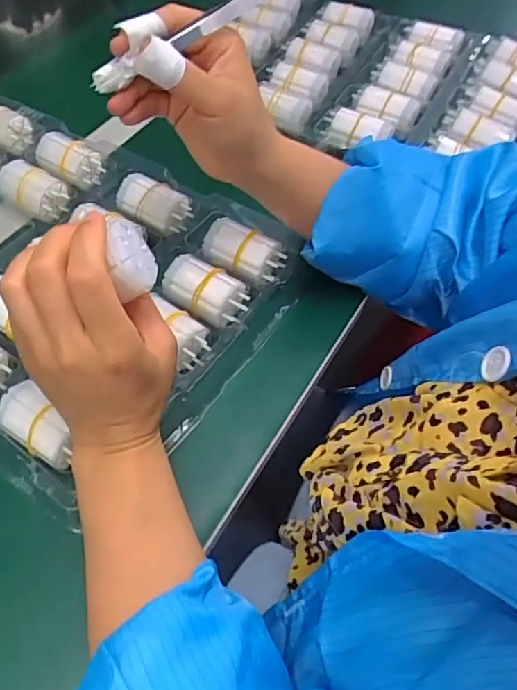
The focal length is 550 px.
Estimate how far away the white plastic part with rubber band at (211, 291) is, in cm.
41.7
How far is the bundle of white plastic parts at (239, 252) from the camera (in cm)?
43.9
